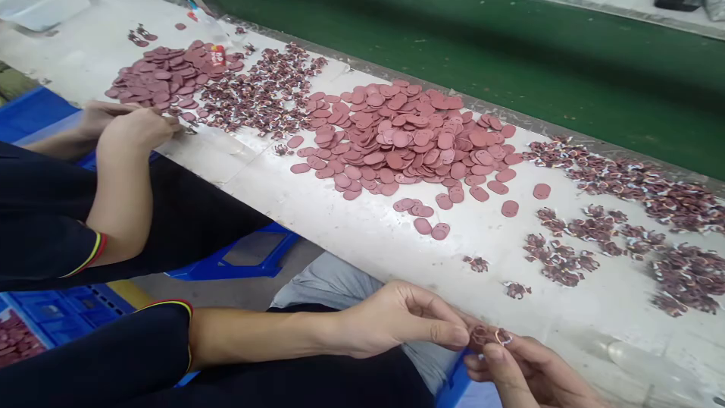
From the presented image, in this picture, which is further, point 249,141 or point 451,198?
point 249,141

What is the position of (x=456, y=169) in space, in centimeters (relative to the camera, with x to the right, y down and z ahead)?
(15.1, -7.4, 36.2)

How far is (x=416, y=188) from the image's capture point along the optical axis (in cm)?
37.7

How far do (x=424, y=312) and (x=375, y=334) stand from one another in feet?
0.223

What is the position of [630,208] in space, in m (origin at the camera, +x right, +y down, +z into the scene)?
(0.396, 0.010, 0.322)

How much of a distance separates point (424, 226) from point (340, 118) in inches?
11.70

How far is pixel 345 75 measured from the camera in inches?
17.81

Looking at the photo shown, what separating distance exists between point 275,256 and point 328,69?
89.8 centimetres

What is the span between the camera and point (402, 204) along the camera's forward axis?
14.55 inches

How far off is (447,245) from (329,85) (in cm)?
44.9

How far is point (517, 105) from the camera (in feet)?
1.295

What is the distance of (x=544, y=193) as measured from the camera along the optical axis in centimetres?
34.6

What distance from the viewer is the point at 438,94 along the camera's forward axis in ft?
1.330

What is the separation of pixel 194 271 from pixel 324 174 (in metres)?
0.607

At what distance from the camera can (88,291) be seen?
4.433 ft

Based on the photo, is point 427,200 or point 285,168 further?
point 285,168

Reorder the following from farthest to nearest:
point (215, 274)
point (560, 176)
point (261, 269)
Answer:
point (261, 269)
point (215, 274)
point (560, 176)

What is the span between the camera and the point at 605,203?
1.073ft

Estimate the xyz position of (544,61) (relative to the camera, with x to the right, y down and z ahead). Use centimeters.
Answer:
(35.3, -36.9, 40.2)

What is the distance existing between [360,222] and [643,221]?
418 mm

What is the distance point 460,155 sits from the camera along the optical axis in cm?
35.6

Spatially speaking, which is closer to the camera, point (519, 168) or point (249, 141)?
point (519, 168)

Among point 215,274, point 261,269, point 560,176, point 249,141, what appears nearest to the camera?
point 560,176
